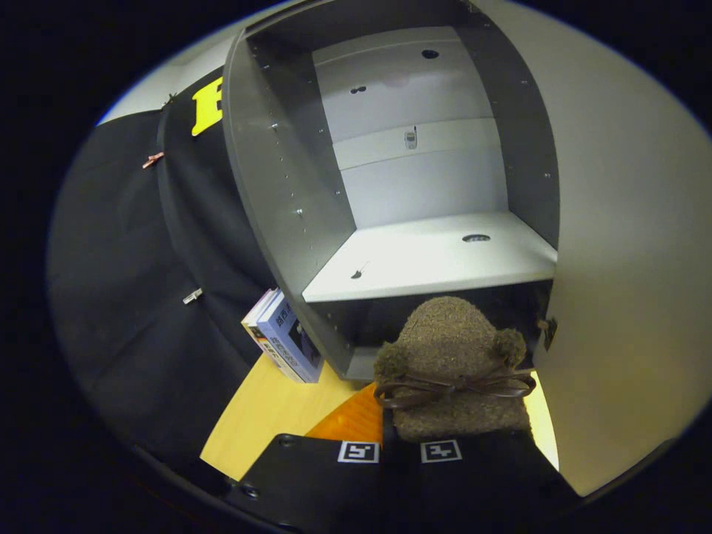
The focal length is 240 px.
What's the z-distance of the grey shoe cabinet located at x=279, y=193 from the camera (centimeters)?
~30.3 centimetres
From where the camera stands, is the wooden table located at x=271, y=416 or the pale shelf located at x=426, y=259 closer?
the pale shelf
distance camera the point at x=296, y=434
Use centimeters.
~40.1 centimetres
